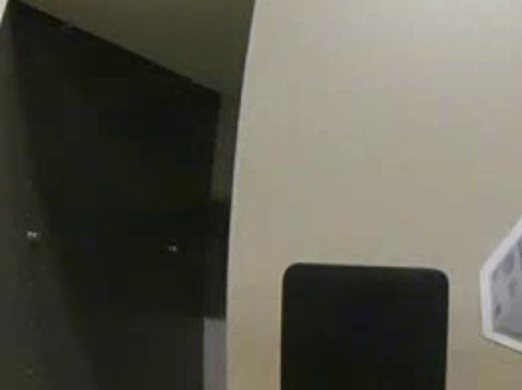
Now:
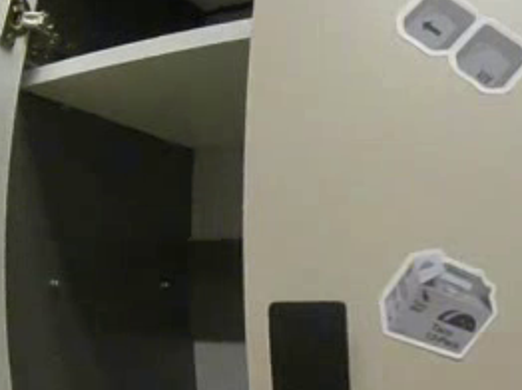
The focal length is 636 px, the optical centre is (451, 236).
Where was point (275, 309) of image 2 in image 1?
[296, 264]
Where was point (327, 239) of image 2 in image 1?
[395, 163]
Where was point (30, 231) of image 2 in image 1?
[4, 170]
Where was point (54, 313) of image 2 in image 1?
[27, 274]
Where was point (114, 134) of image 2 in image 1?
[129, 67]
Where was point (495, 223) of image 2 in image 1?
out of view
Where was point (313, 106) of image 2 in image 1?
out of view
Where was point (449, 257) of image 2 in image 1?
out of view
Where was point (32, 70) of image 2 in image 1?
out of view
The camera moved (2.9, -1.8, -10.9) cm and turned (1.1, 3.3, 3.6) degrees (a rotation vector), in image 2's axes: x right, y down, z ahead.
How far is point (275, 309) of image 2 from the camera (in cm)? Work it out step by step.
Same point in image 1: (296, 264)
Lens distortion: too large to triangulate
Depth by eye ≈ 25.6 cm
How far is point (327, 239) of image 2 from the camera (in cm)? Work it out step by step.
Same point in image 1: (395, 163)
Lens distortion: too large to triangulate
Depth by eye ≈ 26.8 cm
